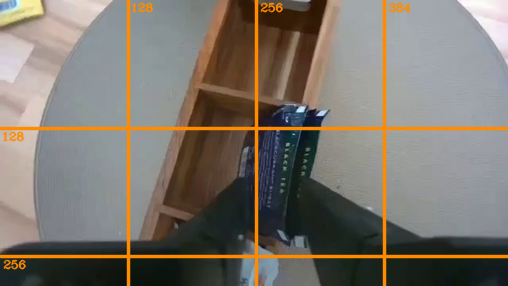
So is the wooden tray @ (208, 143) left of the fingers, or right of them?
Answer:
left
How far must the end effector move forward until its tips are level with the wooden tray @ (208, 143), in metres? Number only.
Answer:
0.084
